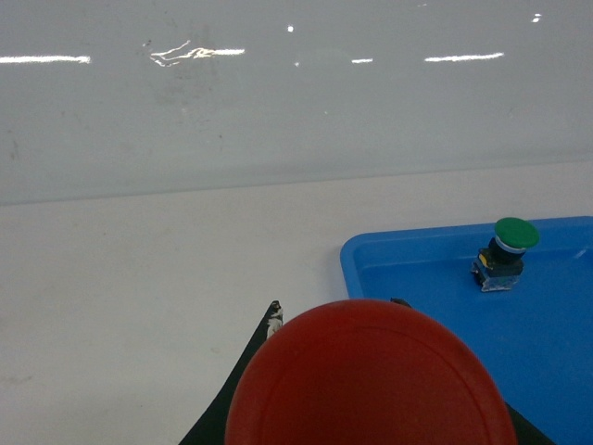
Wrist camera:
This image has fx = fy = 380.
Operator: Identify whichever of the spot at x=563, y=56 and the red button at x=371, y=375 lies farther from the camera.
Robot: the spot at x=563, y=56
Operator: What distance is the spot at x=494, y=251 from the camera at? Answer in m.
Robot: around 0.353 m
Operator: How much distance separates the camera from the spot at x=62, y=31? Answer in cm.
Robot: around 41.9 cm
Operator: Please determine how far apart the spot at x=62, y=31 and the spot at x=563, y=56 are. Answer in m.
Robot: around 0.636 m
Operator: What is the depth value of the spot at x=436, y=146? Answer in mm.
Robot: around 551 mm
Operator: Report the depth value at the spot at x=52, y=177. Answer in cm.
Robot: around 49.1 cm
